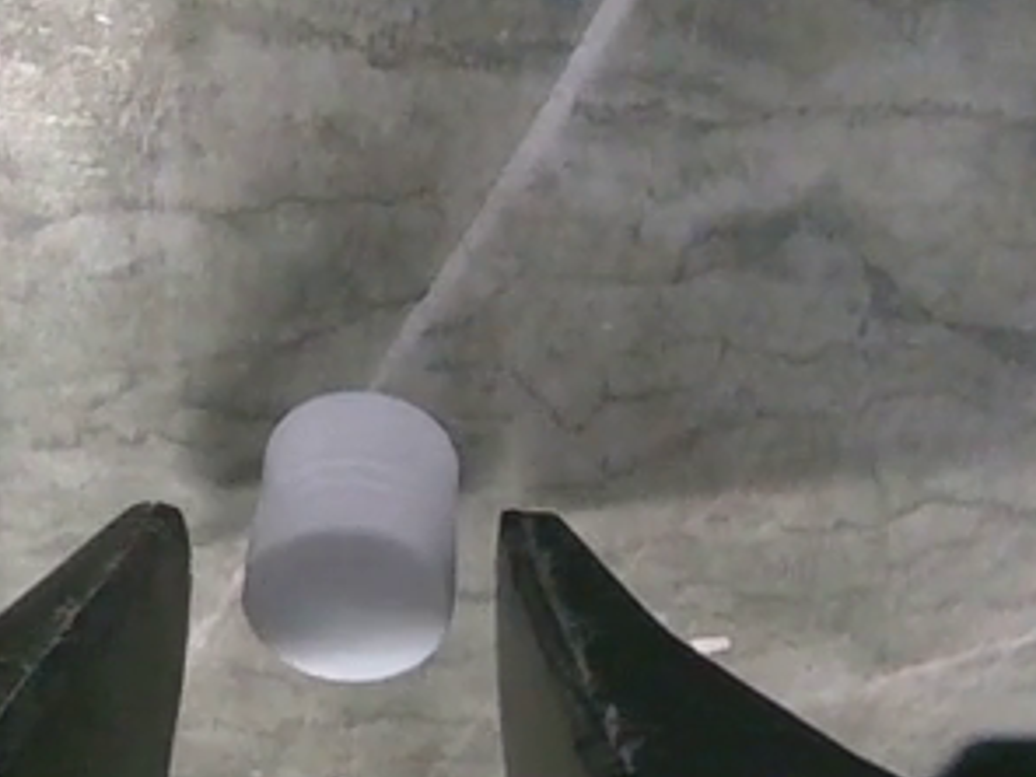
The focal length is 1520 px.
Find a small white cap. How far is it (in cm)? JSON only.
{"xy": [351, 537], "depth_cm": 14.0}
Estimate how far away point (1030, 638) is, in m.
0.17
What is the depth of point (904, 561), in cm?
16.1
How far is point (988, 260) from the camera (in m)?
0.14
